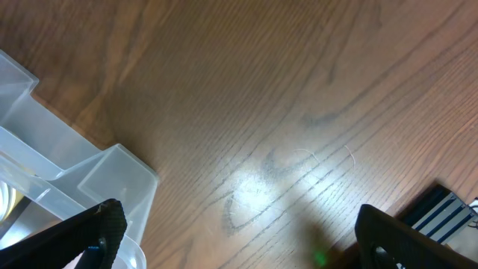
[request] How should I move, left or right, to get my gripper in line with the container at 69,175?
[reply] left
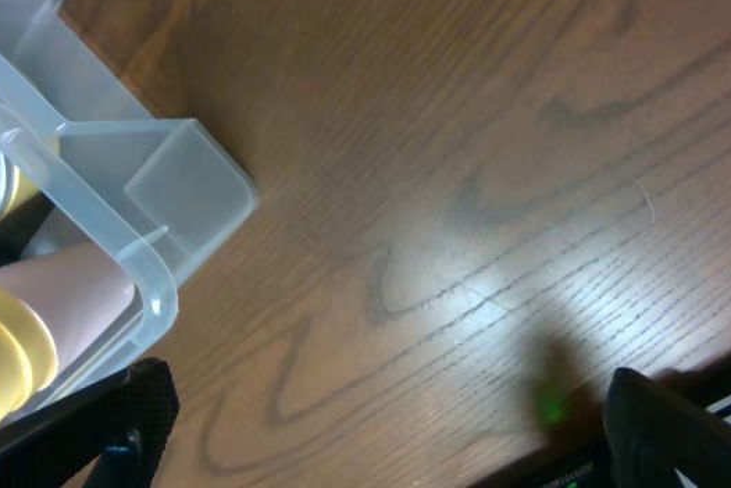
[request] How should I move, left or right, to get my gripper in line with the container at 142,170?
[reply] left
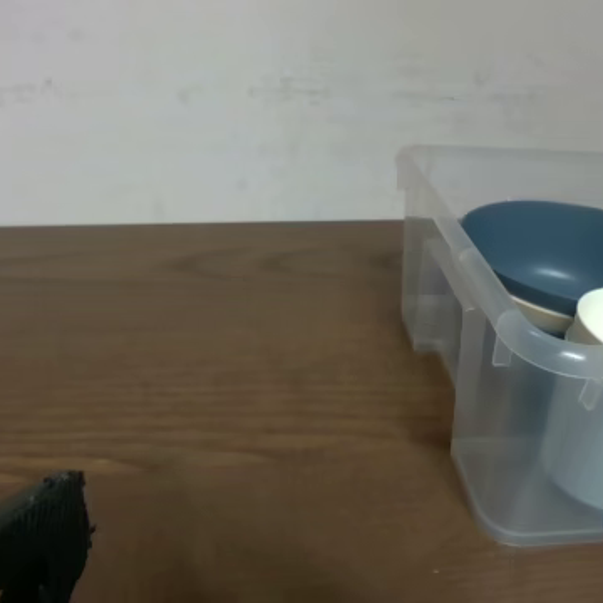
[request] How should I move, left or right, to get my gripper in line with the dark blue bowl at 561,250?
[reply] right
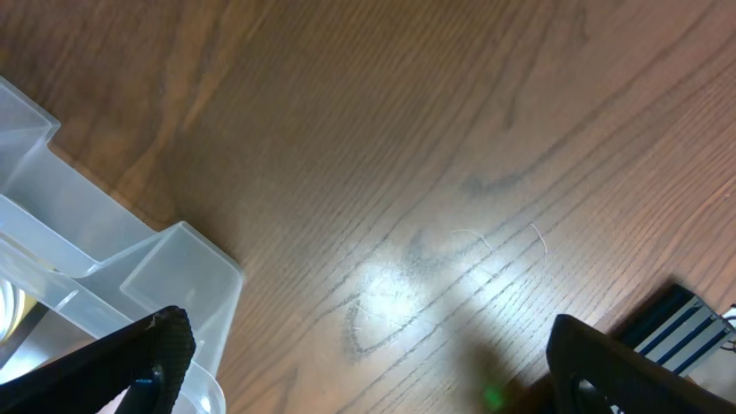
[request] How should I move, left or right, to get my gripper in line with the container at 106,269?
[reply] left
